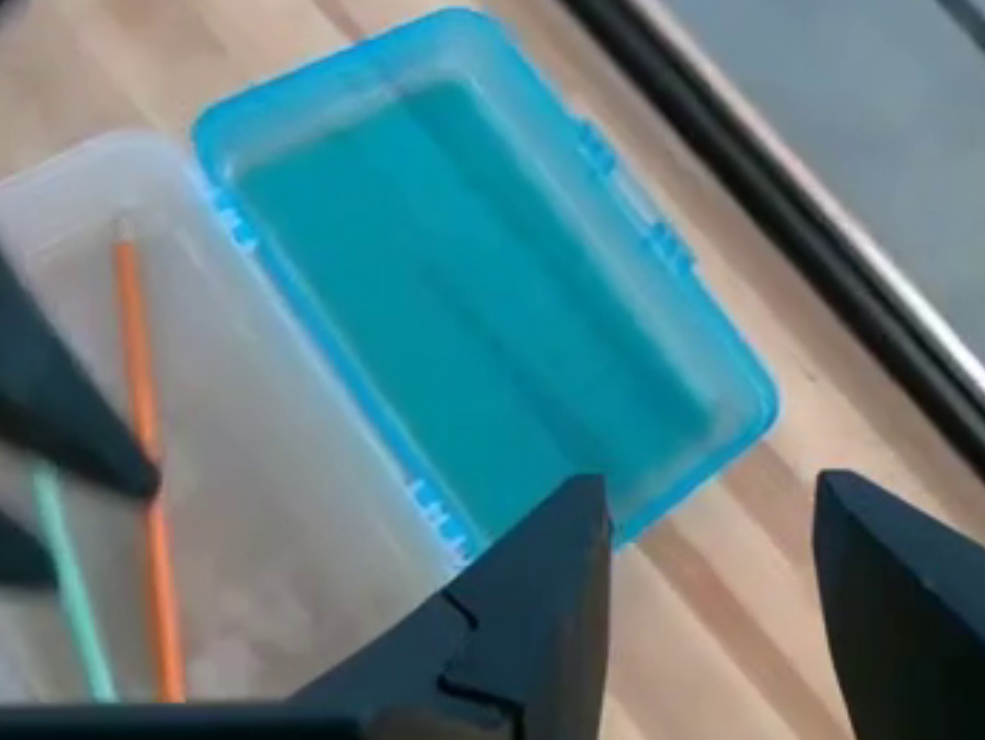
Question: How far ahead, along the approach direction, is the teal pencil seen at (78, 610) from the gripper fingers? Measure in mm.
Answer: about 151 millimeters

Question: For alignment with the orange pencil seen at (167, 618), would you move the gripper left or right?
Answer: left

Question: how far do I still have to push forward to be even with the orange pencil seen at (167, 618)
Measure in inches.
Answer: about 6.0 inches

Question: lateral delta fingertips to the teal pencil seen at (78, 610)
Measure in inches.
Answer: 7.4 inches left

